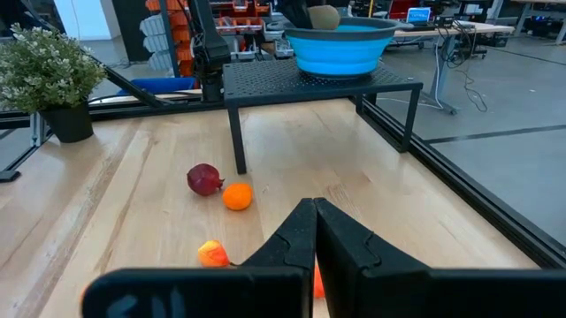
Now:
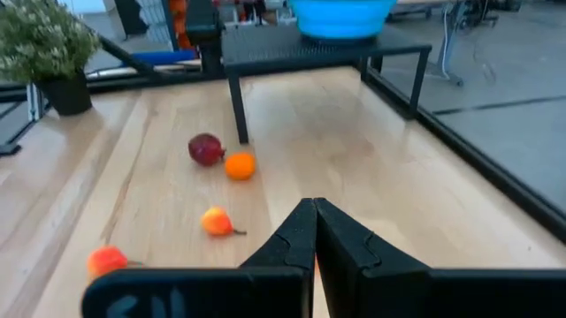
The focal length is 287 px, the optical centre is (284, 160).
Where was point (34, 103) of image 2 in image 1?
[36, 130]
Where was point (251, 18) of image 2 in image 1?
[251, 49]
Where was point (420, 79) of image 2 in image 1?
[412, 114]
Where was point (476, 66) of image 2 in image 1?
[467, 96]
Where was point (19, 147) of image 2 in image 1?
[18, 174]
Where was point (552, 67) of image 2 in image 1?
[539, 99]
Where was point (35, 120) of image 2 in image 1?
[36, 146]
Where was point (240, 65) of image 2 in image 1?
[240, 98]
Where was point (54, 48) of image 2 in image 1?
[61, 79]
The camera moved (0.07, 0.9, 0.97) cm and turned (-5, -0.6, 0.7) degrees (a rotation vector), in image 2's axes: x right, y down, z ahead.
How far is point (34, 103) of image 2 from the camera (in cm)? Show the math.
In image 1: (36, 130)
Lens distortion: small
With the camera's turn undone = (36, 130) rotated by (5, 0.6, -0.7) degrees = (38, 108)
Parallax in y = 108 - 103 = 5 px, too small to triangulate
Depth by eye ~ 58.0 cm
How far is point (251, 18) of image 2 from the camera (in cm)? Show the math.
In image 1: (251, 49)
Lens distortion: small
With the camera's turn undone = (251, 49) rotated by (5, 0.6, -0.7) degrees = (251, 20)
Parallax in y = 20 - 18 = 2 px, too small to triangulate
Depth by eye ~ 216.8 cm
